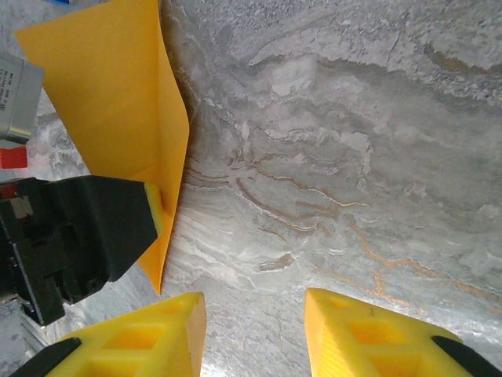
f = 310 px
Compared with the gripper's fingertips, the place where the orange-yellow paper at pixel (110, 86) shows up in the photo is higher.
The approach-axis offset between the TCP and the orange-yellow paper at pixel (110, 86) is 14.0 centimeters.
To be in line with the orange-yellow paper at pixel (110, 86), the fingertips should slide 9.3 centimeters left.
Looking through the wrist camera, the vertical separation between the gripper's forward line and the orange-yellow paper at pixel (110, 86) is 4.7 centimeters up.
